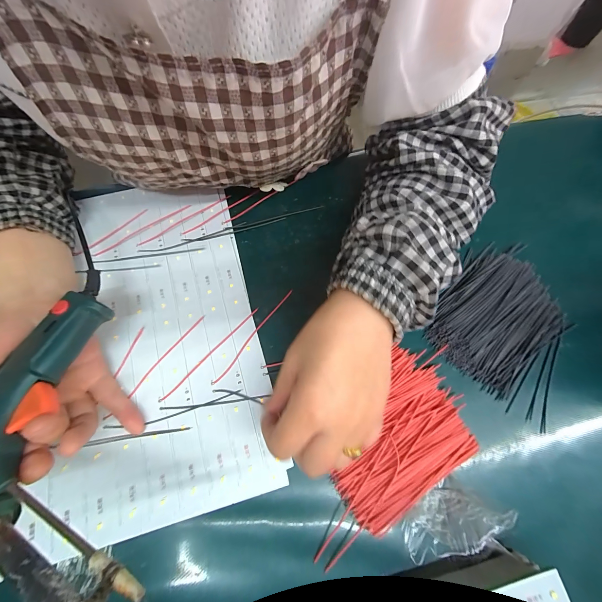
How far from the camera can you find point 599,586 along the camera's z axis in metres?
0.205

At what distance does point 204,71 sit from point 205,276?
0.170m

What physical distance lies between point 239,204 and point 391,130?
17.2 cm

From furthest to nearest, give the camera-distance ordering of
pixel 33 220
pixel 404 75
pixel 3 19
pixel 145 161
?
pixel 33 220, pixel 145 161, pixel 404 75, pixel 3 19

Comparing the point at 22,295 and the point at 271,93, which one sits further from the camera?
the point at 22,295

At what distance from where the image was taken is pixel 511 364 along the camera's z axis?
259mm

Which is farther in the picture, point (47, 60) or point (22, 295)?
point (22, 295)

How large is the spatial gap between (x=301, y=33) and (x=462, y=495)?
34.0 cm

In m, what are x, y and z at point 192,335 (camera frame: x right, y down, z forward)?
(-0.103, 0.033, 0.260)

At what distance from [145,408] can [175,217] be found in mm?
198

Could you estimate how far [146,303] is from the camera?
0.886ft

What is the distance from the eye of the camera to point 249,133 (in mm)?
191

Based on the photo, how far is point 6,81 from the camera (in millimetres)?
163

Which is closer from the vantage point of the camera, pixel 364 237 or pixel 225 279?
pixel 364 237

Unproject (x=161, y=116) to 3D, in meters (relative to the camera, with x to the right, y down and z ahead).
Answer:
(-0.095, -0.126, 0.187)

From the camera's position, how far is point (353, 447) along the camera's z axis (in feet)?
0.599

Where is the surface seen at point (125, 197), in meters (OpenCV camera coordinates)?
(-0.202, -0.119, 0.313)

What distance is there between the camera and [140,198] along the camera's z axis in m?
0.314

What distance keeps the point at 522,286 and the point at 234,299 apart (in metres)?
0.291

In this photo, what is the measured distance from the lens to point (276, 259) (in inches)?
11.66

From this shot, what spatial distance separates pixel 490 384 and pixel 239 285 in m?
0.259

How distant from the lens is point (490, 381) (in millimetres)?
255

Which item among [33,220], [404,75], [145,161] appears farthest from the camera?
[33,220]
